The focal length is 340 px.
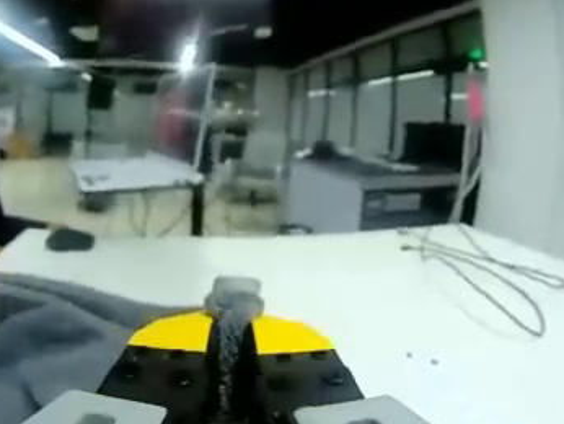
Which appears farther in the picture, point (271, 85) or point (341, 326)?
point (271, 85)

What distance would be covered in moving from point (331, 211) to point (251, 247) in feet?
6.179

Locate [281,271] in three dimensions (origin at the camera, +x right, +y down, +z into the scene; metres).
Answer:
(0.001, 0.108, 0.624)

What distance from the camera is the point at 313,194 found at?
274.8 cm

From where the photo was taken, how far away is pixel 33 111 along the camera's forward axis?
11.357 ft

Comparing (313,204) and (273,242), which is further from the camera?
(313,204)

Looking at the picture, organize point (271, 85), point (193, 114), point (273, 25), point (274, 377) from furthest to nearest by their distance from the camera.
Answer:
point (271, 85)
point (193, 114)
point (273, 25)
point (274, 377)

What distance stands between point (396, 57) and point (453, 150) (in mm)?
1836

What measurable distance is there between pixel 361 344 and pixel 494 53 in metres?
3.072

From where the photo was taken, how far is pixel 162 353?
79mm

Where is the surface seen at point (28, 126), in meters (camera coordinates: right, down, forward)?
(-3.211, -0.998, 3.451)

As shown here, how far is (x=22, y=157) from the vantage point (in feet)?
11.372

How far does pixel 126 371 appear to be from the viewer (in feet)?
0.232

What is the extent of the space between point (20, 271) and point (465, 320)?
2.288 ft

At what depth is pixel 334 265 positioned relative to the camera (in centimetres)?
67.5

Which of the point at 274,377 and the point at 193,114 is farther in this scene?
the point at 193,114

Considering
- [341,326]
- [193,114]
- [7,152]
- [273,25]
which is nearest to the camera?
[341,326]

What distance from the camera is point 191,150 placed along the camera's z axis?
72.9 cm

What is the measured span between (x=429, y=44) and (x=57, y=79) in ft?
15.467

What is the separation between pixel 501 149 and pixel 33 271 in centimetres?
309.9

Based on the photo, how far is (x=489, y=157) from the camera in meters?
2.601

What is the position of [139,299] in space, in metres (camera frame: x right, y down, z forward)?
(-0.198, 0.132, 0.458)

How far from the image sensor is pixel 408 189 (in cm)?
240.6
